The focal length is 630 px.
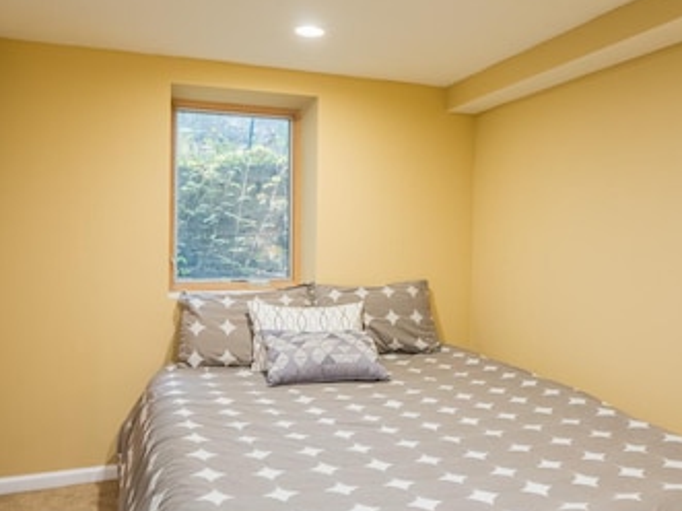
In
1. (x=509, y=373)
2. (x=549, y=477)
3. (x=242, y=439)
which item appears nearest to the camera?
(x=549, y=477)

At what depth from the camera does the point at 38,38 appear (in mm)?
3147

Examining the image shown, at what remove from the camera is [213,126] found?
3.75 metres

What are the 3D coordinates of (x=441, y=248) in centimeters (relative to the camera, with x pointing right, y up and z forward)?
(64, 4, 392)

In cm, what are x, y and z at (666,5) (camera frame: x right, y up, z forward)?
(120, 92, 225)

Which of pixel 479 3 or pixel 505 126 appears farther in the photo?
pixel 505 126

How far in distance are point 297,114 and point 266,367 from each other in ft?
5.65

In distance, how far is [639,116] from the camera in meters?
2.68

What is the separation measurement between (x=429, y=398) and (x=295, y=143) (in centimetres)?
198

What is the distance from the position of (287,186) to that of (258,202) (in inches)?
8.4

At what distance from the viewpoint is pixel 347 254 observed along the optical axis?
3.70m

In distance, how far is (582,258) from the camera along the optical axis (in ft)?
9.90

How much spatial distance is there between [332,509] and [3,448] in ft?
7.56

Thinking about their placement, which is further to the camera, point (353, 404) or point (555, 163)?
point (555, 163)

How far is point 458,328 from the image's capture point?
3983 mm

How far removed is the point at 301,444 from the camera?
204 cm

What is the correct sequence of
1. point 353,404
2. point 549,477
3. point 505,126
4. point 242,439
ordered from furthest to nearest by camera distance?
point 505,126 > point 353,404 > point 242,439 > point 549,477

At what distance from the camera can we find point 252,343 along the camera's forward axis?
124 inches

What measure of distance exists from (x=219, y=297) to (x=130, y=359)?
1.86 feet

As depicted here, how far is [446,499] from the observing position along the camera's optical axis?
160 cm

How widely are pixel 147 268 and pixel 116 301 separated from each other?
225mm

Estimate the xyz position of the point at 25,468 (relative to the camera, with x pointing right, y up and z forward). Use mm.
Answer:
(-1534, -1049, 3213)

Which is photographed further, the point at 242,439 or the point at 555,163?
the point at 555,163
